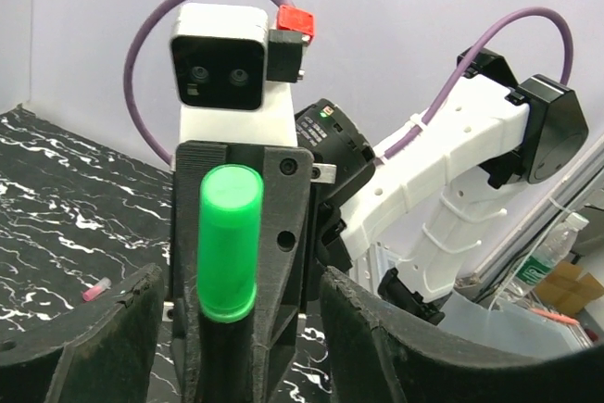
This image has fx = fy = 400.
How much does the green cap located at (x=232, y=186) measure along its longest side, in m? Approx. 0.040 m.
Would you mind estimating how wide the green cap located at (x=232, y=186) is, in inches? Approx. 0.6 in.
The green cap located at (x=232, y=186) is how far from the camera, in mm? Approx. 93 mm.
